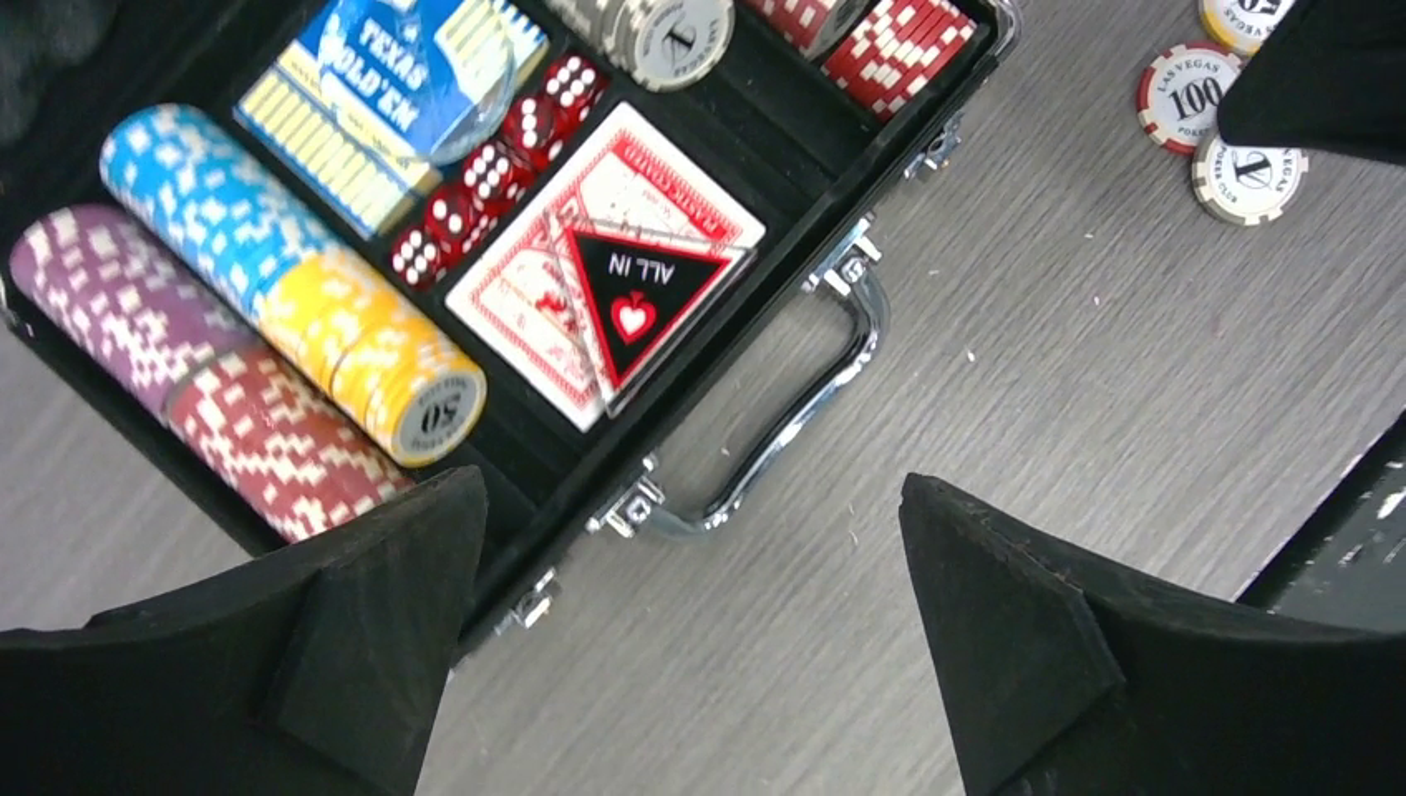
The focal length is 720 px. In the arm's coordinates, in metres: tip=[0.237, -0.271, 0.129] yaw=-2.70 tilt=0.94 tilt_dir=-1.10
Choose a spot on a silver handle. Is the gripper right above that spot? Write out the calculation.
Silver handle: pixel (637, 513)
Where the gripper would land: (705, 471)
Offset right in the image ≈ -0.021 m
Offset up in the image ≈ -0.012 m
Image right, in the arm's axes = (cos(yaw), sin(yaw)) = (cos(-2.70), sin(-2.70)) = (-0.904, -0.427)
Image up, in the arm's axes = (-sin(yaw), cos(yaw)) = (0.427, -0.904)
Move = offset right · image right + offset up · image up = -0.021 · (-0.904, -0.427) + (-0.012) · (0.427, -0.904) = (0.014, 0.020) m
Goal = tip + move = (0.237, -0.271) + (0.014, 0.020) = (0.251, -0.251) m
Length of the move = √(0.014² + 0.020²) = 0.024 m
Lined up (within 0.02 m)? 0.024 ≥ 0.02, so no
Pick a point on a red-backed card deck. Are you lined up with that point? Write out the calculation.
Red-backed card deck: pixel (592, 282)
Where the gripper would land: (705, 471)
Offset right in the image ≈ -0.035 m
Offset up in the image ≈ 0.062 m
Image right, in the arm's axes = (cos(yaw), sin(yaw)) = (cos(-2.70), sin(-2.70)) = (-0.904, -0.427)
Image up, in the arm's axes = (-sin(yaw), cos(yaw)) = (0.427, -0.904)
Move = offset right · image right + offset up · image up = -0.035 · (-0.904, -0.427) + 0.062 · (0.427, -0.904) = (0.058, -0.041) m
Goal = tip + move = (0.237, -0.271) + (0.058, -0.041) = (0.295, -0.312) m
Length of the move = √(0.058² + (-0.041)²) = 0.071 m
Lined up (within 0.02 m)? 0.071 ≥ 0.02, so no
